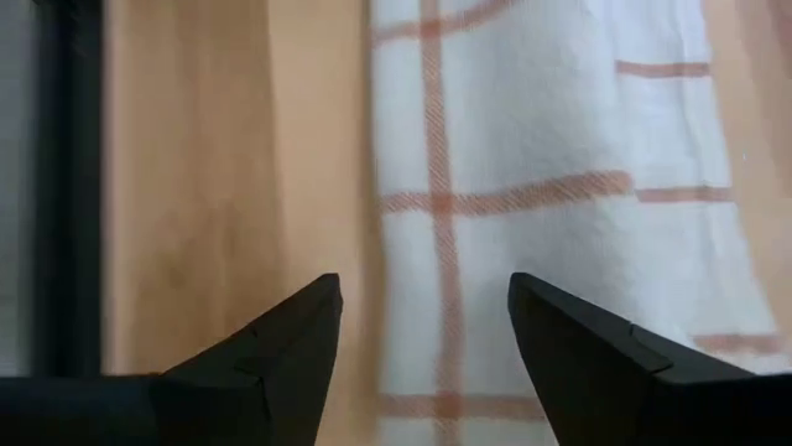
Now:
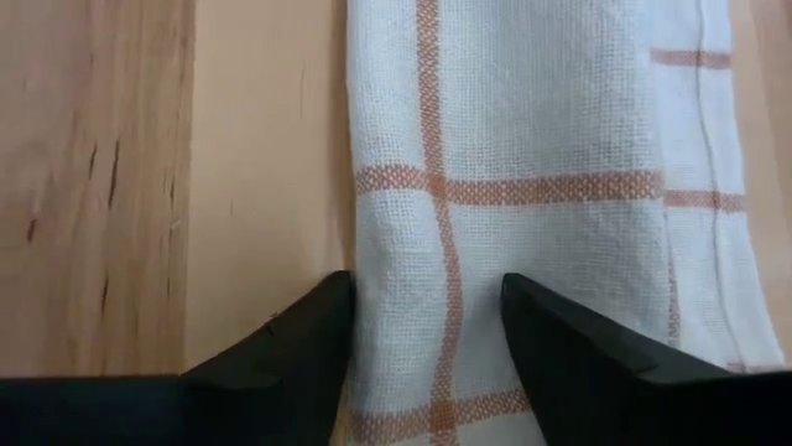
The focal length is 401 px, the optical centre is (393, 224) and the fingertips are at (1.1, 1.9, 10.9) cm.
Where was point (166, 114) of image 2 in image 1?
[262, 182]
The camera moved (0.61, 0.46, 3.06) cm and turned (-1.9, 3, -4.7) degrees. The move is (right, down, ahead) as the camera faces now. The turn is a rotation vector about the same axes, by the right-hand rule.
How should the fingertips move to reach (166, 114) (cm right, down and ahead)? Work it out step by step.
Match in image 1: (262, 182)
Lens distortion: small
Without the rotation = (262, 182) rotated by (1.9, -3, 4.7) degrees = (242, 156)
Shift in x = 242 - 166 = 76 px
Pixels from centre = 242 - 393 = -151 px
Depth = (focal length · move right - pixels from centre · move ahead) / shift = (401 · 0.61 - (-151) · 3.06) / 76 = (244.61 - (-462.06)) / 76 = 706.67 / 76 = 9.3 cm
Right of the camera = (x - centre x) · depth / focal length = (166 - 393) · 9.3 / 401 = -5.3 cm
Down from the camera = (y - centre y) · depth / focal length = (114 - 224) · 9.3 / 401 = -2.6 cm
Offset = (right, down, depth) - fingertips = (-5.3, -2.6, 9.3) - (1.1, 1.9, 10.9) = (-6.4, -4.5, -1.6) cm
Between the fingers? no
